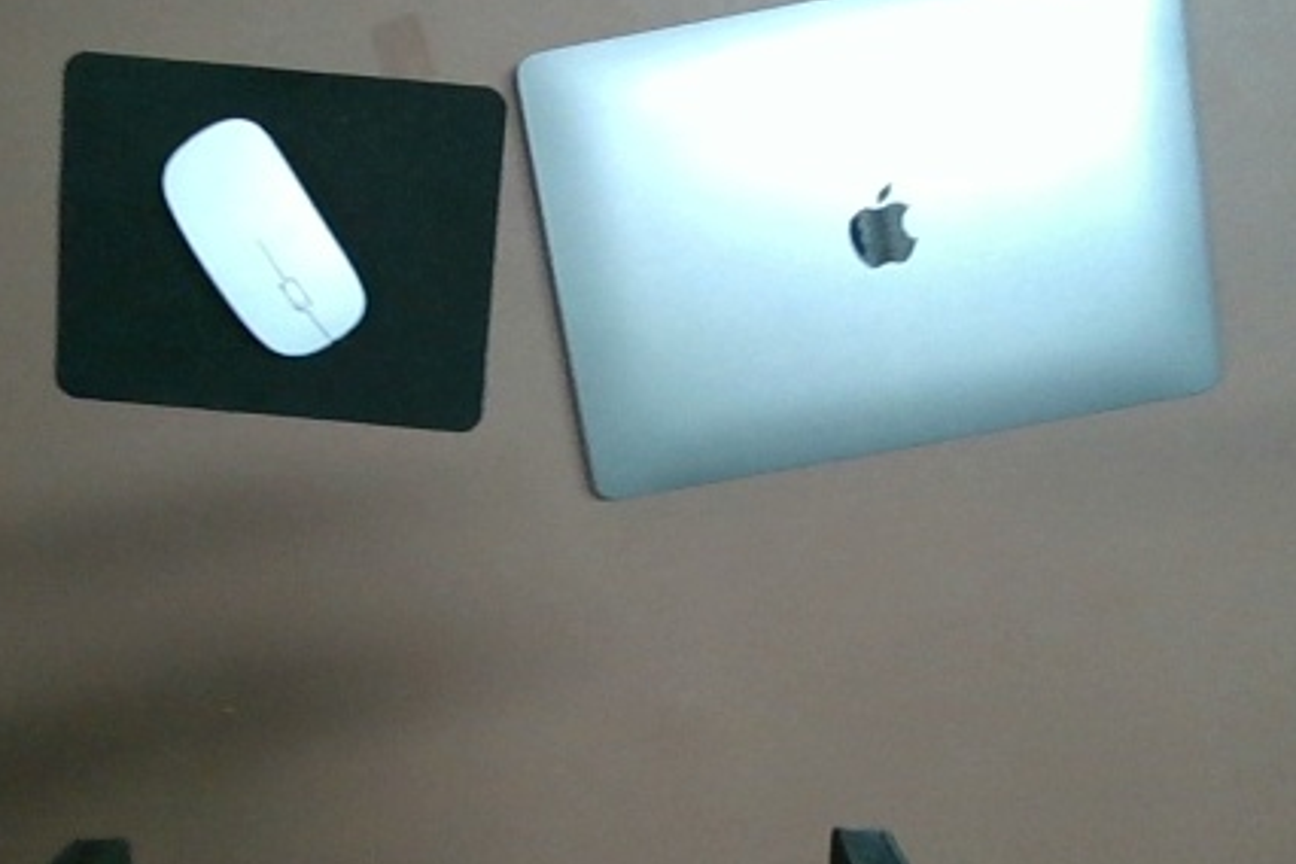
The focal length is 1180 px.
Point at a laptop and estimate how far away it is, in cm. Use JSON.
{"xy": [874, 220], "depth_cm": 54.6}
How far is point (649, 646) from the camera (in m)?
0.586
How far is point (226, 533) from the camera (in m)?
0.579
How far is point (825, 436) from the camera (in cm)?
56.2
